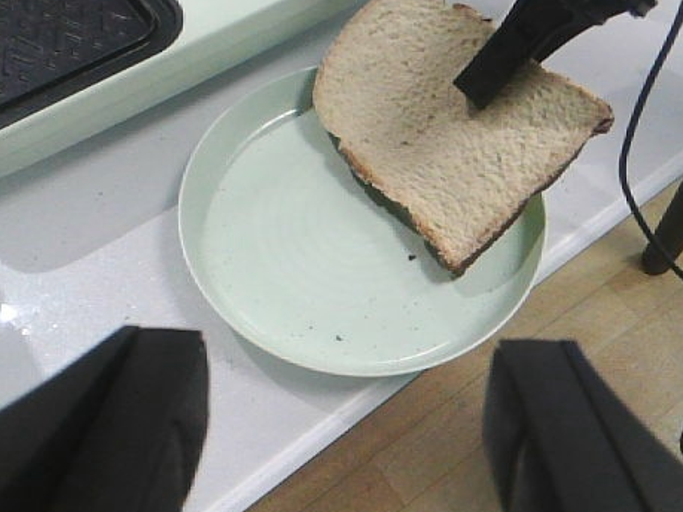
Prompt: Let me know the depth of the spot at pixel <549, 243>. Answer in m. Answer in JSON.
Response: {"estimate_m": 0.379}

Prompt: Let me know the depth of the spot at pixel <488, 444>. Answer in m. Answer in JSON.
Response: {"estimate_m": 0.112}

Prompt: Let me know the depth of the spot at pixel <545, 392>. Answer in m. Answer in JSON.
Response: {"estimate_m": 0.096}

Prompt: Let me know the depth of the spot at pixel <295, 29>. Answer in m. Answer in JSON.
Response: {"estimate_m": 0.410}

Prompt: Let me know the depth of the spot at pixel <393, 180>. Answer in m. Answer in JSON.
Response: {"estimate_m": 0.369}

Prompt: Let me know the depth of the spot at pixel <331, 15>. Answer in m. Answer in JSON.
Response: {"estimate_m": 0.424}

